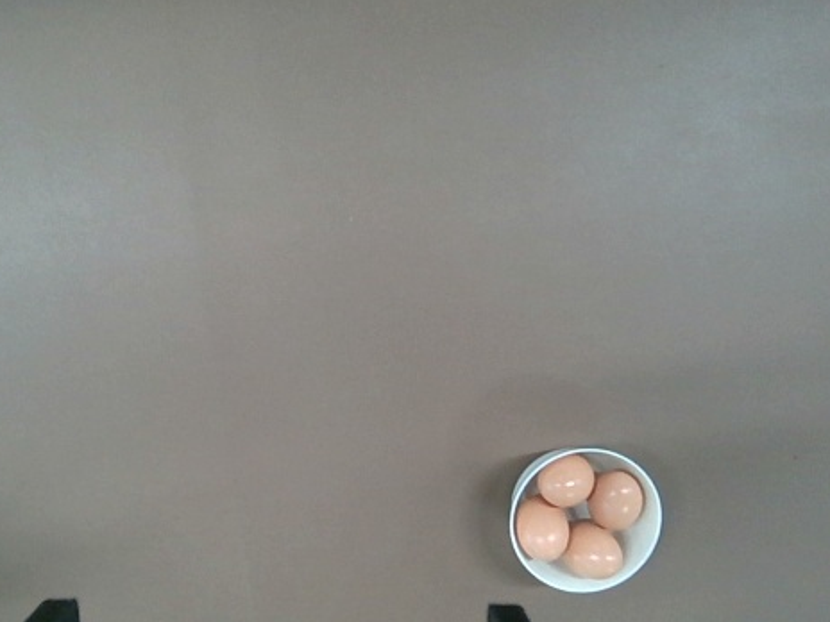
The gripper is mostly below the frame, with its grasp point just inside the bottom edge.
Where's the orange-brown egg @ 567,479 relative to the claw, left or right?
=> right
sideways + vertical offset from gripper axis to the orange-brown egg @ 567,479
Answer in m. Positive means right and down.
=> (0.192, 0.068)
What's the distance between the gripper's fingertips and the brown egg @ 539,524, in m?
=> 0.412
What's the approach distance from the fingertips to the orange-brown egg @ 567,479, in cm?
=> 35.7
